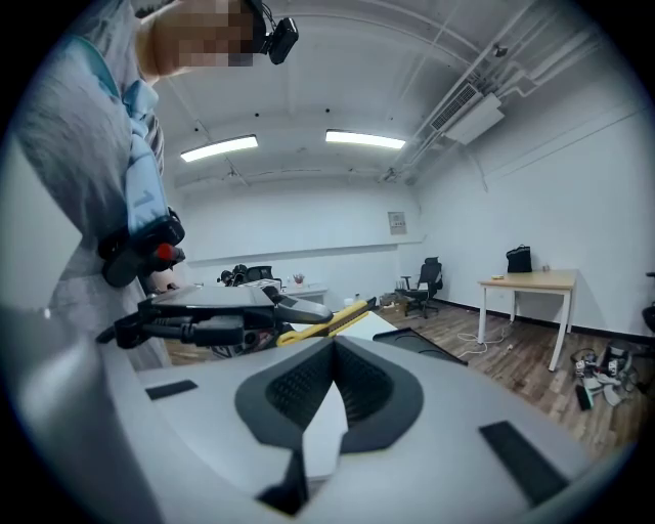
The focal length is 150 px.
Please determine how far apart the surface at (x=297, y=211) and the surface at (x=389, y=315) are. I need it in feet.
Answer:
9.1 ft
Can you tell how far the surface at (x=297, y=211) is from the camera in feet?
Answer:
10.0 ft
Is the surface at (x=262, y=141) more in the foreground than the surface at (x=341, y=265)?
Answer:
Yes
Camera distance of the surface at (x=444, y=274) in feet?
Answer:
9.2 ft
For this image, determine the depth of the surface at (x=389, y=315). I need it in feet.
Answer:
9.1 ft
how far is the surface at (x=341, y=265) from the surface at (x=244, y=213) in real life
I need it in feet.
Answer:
7.6 ft
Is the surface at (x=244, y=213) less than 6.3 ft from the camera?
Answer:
No
